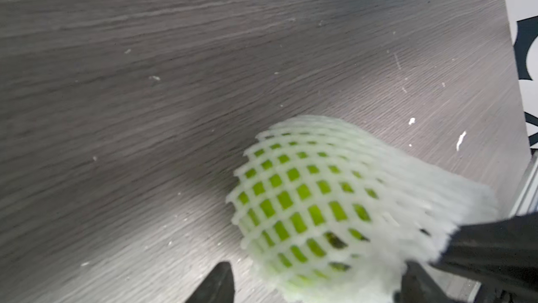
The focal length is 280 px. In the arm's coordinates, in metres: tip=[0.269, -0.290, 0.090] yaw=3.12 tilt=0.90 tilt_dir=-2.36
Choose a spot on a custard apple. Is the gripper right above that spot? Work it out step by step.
Custard apple: pixel (307, 211)
Going straight down, the gripper lands at: (221, 234)
Offset right in the picture ≈ 0.010 m
Offset up in the picture ≈ 0.017 m
Picture right, in the arm's axes = (cos(yaw), sin(yaw)) = (cos(3.12), sin(3.12)) = (-1.000, 0.022)
Picture up, in the arm's axes = (-sin(yaw), cos(yaw)) = (-0.022, -1.000)
Move = offset right * picture right + offset up * picture up = 0.010 * (-1.000, 0.022) + 0.017 * (-0.022, -1.000) = (-0.010, -0.017) m
Target = tip + move = (0.269, -0.290) + (-0.010, -0.017) = (0.259, -0.307) m
Distance to move = sqrt((-0.010)^2 + (-0.017)^2) = 0.01972 m
Lined up (within 0.02 m)? 0.01972 < 0.02, so yes
